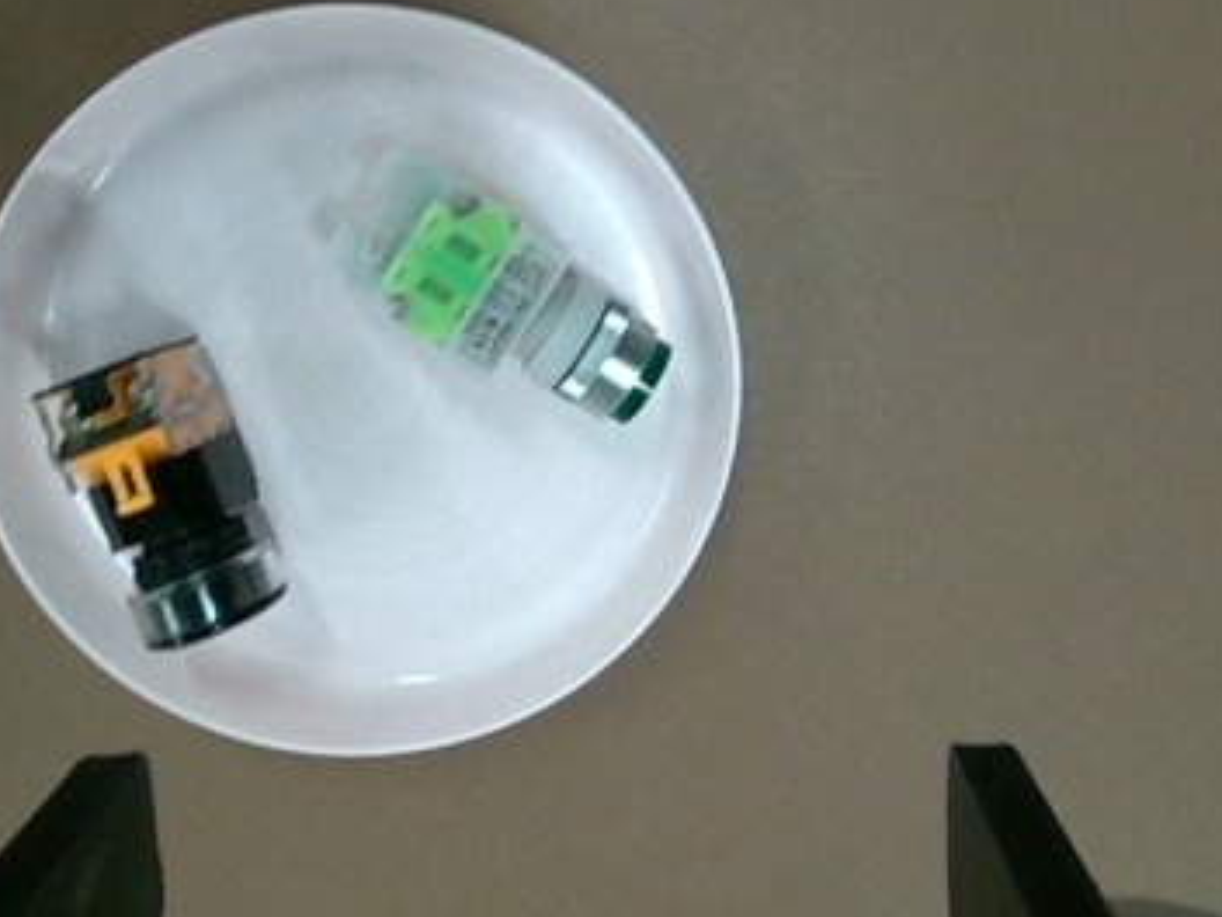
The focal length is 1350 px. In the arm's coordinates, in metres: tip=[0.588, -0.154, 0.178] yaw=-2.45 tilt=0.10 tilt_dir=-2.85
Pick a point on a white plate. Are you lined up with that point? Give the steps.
White plate: at (480, 536)
Where the gripper would land: (522, 409)
Gap right in the picture ≈ -0.012 m
Gap up in the picture ≈ -0.033 m
Picture right, in the arm's axes = (cos(yaw), sin(yaw)) = (cos(-2.45), sin(-2.45)) = (-0.770, -0.638)
Picture up, in the arm's axes = (-sin(yaw), cos(yaw)) = (0.638, -0.770)
Move = gap right * picture right + gap up * picture up = -0.012 * (-0.770, -0.638) + (-0.033) * (0.638, -0.770) = (-0.012, 0.033) m
Goal = tip + move = (0.588, -0.154) + (-0.012, 0.033) = (0.576, -0.121) m
Length of the move = sqrt((-0.012)^2 + 0.033^2) = 0.035 m
Lined up (within 0.02 m)? 0.035 >= 0.02, so no
